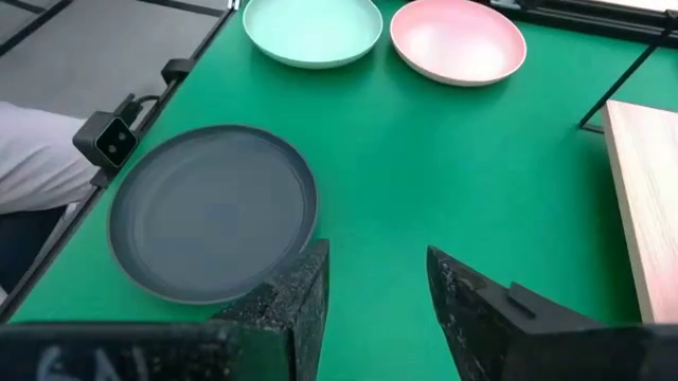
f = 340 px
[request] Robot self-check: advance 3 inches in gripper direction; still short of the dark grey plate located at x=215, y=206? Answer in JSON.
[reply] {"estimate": true}
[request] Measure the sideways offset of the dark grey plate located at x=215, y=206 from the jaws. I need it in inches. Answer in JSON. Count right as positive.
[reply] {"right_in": -5}
